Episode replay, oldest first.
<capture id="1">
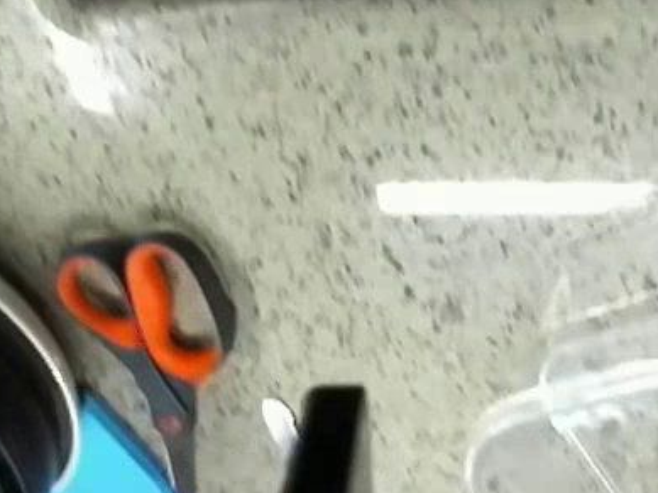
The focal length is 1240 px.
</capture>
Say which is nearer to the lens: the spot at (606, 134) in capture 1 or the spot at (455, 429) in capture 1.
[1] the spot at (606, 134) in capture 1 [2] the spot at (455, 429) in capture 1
[1]

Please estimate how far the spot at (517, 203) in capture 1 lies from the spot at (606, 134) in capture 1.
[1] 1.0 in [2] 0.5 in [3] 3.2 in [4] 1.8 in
[4]

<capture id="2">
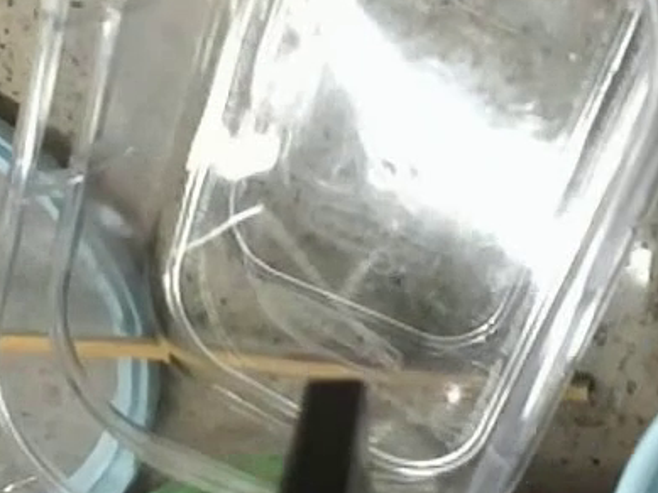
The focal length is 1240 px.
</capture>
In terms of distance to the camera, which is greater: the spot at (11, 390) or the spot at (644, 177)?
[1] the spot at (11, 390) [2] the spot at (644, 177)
[1]

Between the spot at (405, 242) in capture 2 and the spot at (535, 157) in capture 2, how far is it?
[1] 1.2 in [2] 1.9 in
[2]

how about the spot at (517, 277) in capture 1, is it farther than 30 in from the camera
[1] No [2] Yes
[1]

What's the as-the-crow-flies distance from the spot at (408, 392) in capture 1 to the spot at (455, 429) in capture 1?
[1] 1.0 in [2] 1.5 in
[1]

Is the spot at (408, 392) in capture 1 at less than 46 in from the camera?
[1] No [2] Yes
[2]

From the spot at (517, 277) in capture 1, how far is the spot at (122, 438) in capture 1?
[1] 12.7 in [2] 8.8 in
[2]

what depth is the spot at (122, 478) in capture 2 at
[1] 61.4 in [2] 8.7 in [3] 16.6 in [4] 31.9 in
[3]

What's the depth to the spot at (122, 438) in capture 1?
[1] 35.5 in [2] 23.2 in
[2]

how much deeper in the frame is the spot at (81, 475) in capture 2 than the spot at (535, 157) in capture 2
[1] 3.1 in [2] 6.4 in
[1]

